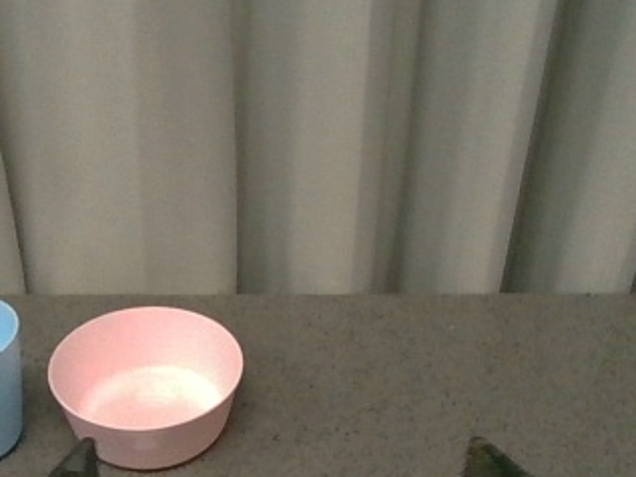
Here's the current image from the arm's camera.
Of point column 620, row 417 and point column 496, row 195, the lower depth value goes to point column 620, row 417.
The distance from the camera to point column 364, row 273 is 65.6 cm.
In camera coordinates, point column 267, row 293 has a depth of 66.5 cm.
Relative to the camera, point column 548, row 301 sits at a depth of 65.2 cm.
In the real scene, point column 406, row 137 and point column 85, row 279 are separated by 27.7 cm, point to point.
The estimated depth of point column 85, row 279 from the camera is 63.0 cm.
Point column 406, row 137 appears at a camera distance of 63.6 cm.
